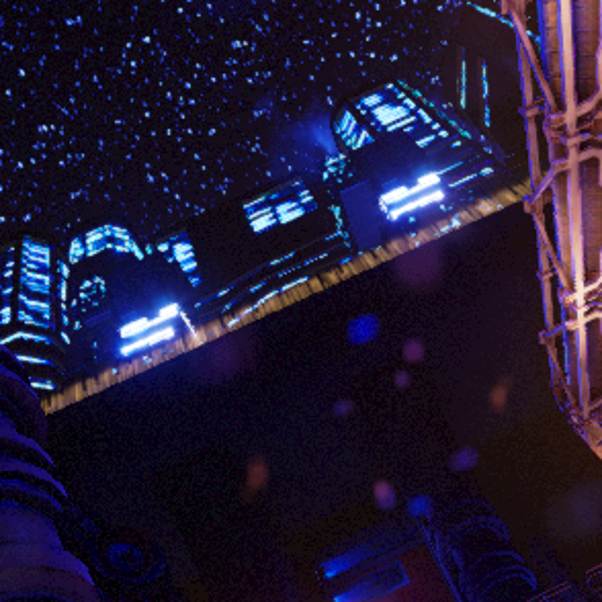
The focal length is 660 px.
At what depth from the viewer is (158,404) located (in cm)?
7706

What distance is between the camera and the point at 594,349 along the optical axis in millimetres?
20013

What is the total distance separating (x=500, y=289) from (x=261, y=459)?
35080 millimetres

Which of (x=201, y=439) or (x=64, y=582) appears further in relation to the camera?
(x=201, y=439)

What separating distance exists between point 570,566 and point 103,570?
5443cm

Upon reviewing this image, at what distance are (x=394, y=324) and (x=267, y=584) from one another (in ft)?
108

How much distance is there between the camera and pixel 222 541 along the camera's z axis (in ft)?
239

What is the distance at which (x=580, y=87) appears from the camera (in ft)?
50.8

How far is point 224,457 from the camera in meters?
75.6

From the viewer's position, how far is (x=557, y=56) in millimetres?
14494

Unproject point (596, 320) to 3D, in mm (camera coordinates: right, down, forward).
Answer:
(9085, 634, 19245)

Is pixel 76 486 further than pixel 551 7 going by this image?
Yes

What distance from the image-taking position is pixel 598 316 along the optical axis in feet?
59.7

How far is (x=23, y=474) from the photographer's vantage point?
430 inches

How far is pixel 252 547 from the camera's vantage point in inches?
2841

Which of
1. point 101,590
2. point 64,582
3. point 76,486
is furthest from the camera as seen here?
point 76,486

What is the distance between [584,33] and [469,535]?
53.6 metres

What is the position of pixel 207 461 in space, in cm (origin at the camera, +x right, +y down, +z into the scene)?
(-1047, 1902, 7569)

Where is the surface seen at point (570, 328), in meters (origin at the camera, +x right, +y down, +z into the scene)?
(7.77, 0.84, 18.14)

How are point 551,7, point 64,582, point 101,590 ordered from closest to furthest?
point 64,582, point 551,7, point 101,590

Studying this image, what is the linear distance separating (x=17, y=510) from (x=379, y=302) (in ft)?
225

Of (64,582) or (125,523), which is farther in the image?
(125,523)

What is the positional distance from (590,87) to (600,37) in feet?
4.18
